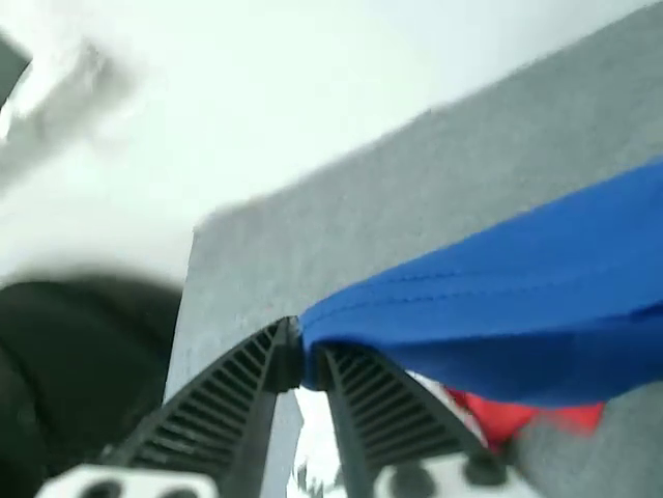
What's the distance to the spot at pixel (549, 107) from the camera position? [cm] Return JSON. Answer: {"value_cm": 45.9}
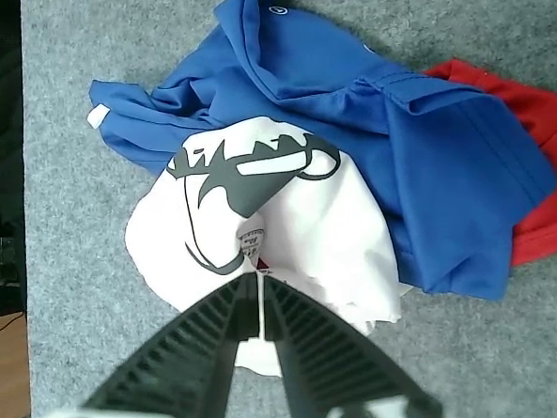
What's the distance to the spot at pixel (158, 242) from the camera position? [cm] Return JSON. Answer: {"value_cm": 25.3}
